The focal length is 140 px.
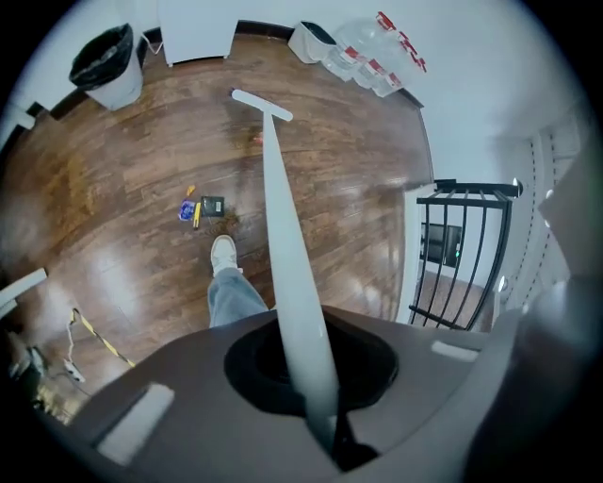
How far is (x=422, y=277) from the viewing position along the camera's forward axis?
135.7cm

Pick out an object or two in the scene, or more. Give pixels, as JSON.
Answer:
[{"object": "white broom handle", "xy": [287, 283]}, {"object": "black gate", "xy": [462, 249]}]

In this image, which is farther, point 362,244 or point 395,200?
point 395,200

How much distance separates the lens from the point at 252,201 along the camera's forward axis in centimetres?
57.5

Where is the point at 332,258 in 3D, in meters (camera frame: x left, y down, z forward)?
(-0.183, 0.123, 0.848)

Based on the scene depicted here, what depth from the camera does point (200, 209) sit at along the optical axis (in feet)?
1.574

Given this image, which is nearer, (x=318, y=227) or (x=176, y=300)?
(x=176, y=300)

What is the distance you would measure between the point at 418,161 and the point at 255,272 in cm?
215.2

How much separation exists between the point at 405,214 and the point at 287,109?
1.401m

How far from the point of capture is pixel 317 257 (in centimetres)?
79.2

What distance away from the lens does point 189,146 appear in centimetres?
41.1

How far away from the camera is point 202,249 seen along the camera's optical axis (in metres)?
0.506

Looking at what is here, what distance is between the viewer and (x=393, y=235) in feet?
3.907

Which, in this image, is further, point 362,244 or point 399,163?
point 399,163

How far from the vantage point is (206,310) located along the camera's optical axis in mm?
542

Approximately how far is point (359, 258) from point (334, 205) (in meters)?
0.450

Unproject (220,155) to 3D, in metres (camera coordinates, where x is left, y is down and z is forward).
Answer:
(0.328, -0.335, 0.477)

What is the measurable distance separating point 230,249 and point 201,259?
14.2cm
